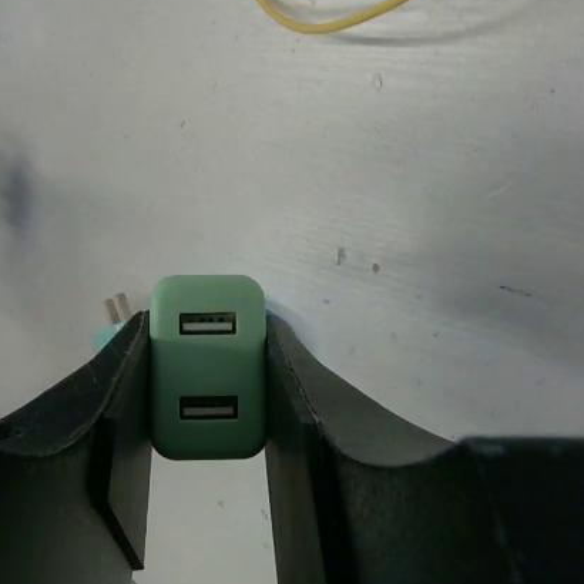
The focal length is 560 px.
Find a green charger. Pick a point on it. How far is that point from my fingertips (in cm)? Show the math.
Where the fingertips would meet: at (209, 328), depth ≈ 14.9 cm
Green charger: at (207, 338), depth ≈ 12.0 cm
Forward = object depth − fingertip depth = 12.0 − 14.9 = -2.9 cm
Right of the fingertips ≈ 0.0 cm
Down from the fingertips ≈ -0.1 cm
Straight-line distance = √(forward² + right² + down²) = √((-2.9)² + 0.0² + (-0.1)²) = 2.9 cm
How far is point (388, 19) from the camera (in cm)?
18.8
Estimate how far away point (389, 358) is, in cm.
21.1
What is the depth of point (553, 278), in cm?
16.7
